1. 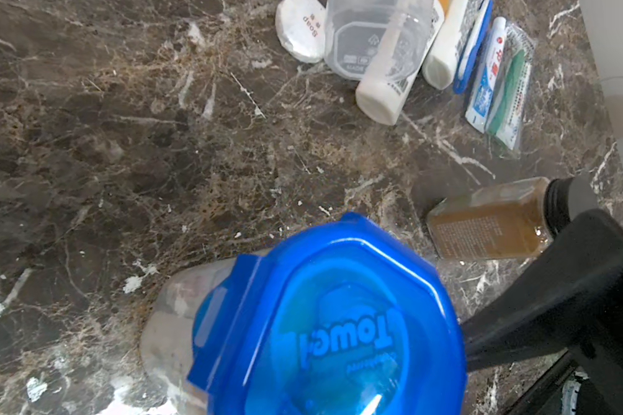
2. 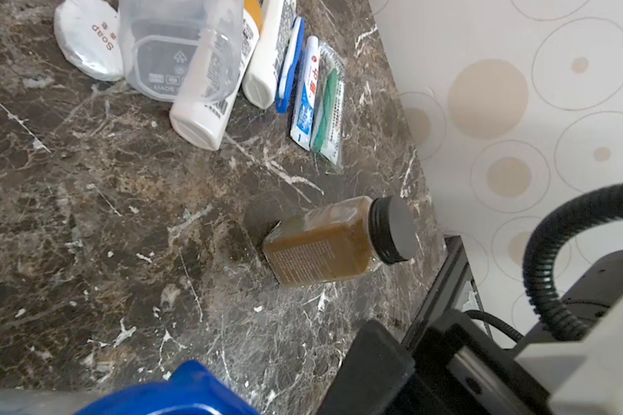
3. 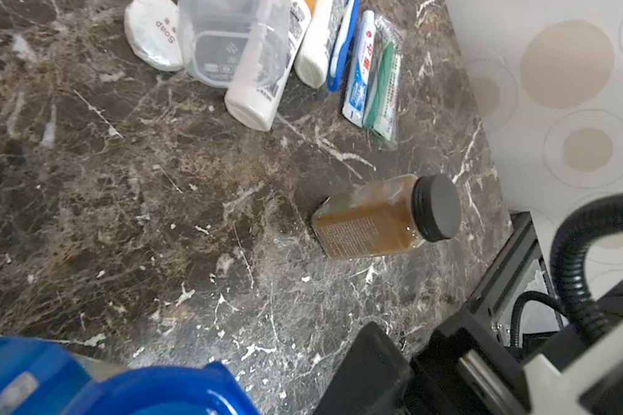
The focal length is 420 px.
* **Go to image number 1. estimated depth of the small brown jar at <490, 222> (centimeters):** 29.8
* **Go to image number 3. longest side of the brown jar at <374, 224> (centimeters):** 11.1
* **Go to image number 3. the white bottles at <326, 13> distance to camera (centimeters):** 34.3
